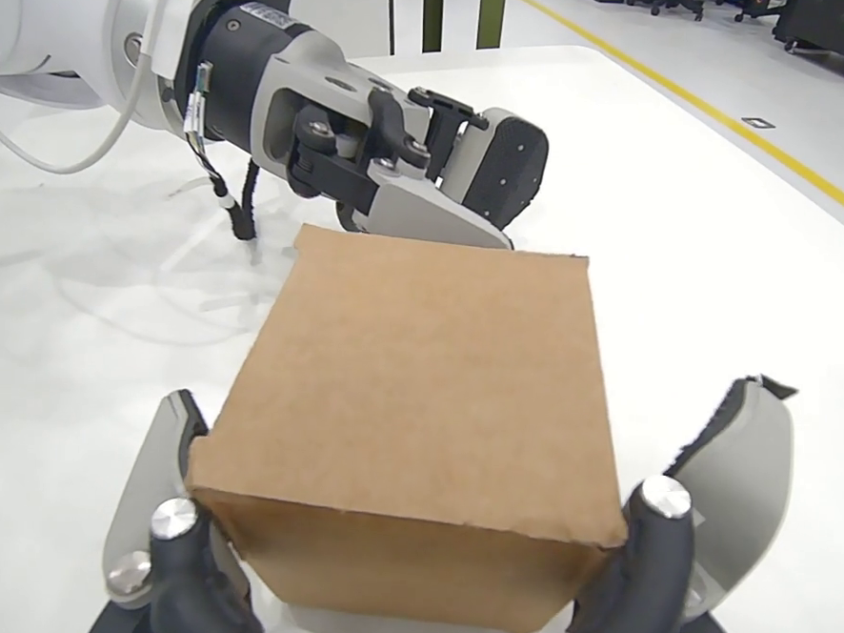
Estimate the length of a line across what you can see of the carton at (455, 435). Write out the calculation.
Actual size ≈ 7.8 cm
Endpoints: (221, 409), (613, 454)
Size in the image = sqrt((613 - 221)^2 + (454 - 409)^2) = 395 px
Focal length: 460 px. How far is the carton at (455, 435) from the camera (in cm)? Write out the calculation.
Depth = focal length * actual size / size in the image = 460 * 7.8 / 395 = 9.1 cm
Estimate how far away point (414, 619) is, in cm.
13.2
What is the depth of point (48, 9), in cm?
16.3
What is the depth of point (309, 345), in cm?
10.4
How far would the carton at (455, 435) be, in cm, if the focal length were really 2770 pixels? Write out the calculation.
Depth = focal length * actual size / size in the image = 2770 * 7.8 / 395 = 54.7 cm
